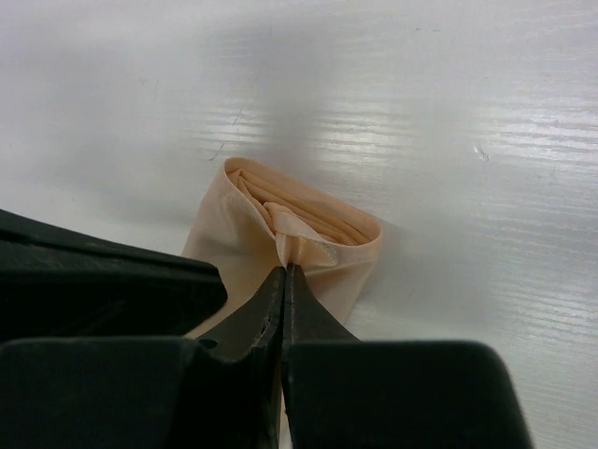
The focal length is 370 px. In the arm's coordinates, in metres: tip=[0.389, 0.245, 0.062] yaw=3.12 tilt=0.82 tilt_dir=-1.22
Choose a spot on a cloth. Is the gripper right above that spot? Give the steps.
Cloth: at (263, 220)
Where the gripper would land: (314, 258)
Gap right in the picture ≈ -0.014 m
Gap up in the picture ≈ 0.022 m
Picture right, in the arm's axes = (cos(yaw), sin(yaw)) = (cos(3.12), sin(3.12)) = (-1.000, 0.022)
Picture up, in the arm's axes = (-sin(yaw), cos(yaw)) = (-0.022, -1.000)
Move = gap right × picture right + gap up × picture up = -0.014 × (-1.000, 0.022) + 0.022 × (-0.022, -1.000) = (0.014, -0.022) m
Goal = tip + move = (0.389, 0.245) + (0.014, -0.022) = (0.403, 0.223) m
Length of the move = √(0.014² + (-0.022)²) = 0.026 m
Lined up (within 0.02 m)? 0.026 ≥ 0.02, so no
